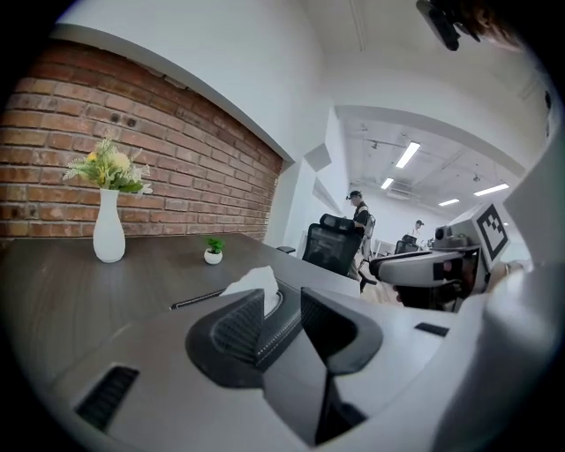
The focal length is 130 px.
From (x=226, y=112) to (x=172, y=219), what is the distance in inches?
24.43

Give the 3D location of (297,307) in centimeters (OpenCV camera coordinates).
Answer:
(2.6, 13.6, 20.1)

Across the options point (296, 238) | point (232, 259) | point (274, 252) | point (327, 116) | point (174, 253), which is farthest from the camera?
point (296, 238)

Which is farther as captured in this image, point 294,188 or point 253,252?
point 294,188

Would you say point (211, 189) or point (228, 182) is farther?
point (228, 182)

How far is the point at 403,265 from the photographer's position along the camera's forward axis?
0.111m

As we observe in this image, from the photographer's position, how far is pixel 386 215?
13.290 ft

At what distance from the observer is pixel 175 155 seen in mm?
441

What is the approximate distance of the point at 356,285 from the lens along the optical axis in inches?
20.61

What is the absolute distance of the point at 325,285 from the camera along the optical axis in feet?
1.560

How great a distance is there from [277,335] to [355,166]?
4.919 m

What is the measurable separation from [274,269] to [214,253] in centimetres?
23.5

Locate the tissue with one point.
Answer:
(259, 285)

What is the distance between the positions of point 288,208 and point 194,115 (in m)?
0.896

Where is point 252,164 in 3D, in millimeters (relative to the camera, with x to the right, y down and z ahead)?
(-205, -428, 856)

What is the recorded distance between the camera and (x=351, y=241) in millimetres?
1129

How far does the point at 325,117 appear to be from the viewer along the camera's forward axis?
36.60 inches

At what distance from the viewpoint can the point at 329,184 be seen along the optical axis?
220.9 centimetres
